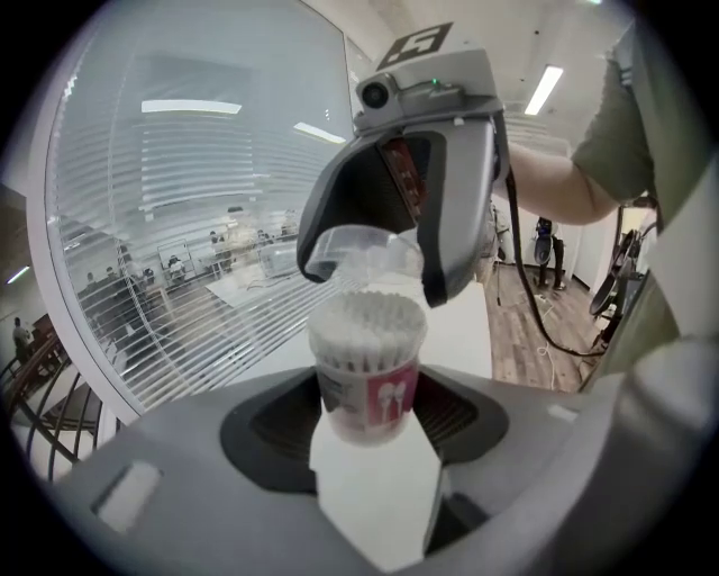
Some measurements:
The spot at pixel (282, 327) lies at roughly 54.6 cm from the camera.
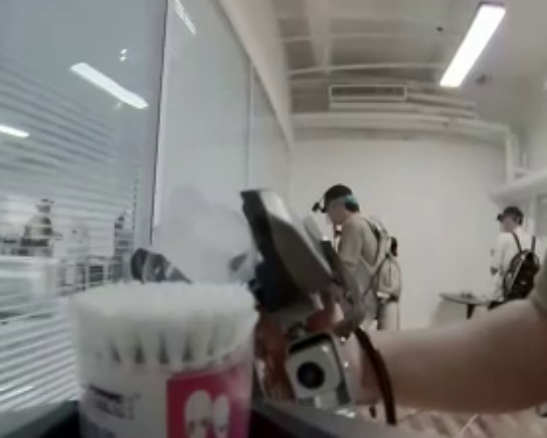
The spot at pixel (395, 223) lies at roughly 419.1 cm from the camera.
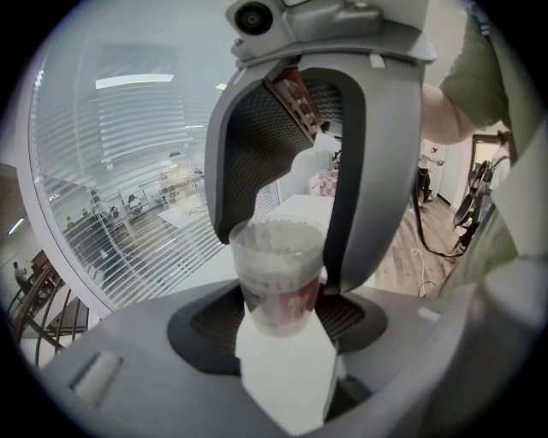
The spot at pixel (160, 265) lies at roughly 36.5 cm from the camera.
